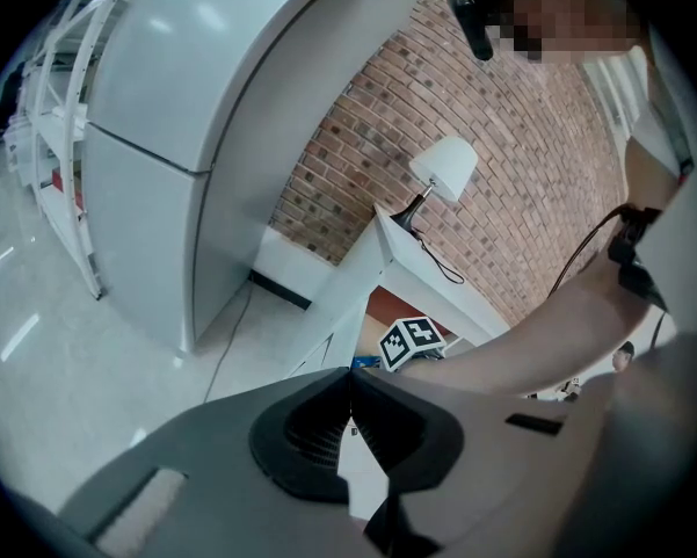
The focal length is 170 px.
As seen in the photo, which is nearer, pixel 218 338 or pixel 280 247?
pixel 218 338

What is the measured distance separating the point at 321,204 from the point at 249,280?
0.616 meters

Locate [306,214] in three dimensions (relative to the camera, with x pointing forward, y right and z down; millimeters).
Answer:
(828, -206, -323)

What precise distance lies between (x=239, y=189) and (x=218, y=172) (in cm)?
12.1

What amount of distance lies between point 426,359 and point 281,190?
2.588 ft

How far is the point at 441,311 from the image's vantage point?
0.382 meters

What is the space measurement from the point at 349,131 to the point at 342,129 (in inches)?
1.24

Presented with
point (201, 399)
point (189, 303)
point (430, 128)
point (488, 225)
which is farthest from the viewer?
point (488, 225)

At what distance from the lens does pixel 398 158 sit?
0.673 metres

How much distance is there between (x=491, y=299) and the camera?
106.1cm

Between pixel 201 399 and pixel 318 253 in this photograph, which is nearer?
pixel 201 399

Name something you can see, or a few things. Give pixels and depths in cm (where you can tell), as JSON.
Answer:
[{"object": "tall white cabinet", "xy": [182, 161]}, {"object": "lamp", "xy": [441, 172], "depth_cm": 46.0}]

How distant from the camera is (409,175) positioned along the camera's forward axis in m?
0.711

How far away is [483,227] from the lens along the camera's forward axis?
806 mm

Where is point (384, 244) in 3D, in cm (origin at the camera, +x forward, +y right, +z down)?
(42.7, 8.9, -8.7)

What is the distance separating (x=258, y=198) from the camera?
51.7 cm

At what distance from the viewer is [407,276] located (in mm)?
351

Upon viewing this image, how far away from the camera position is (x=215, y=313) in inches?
25.67
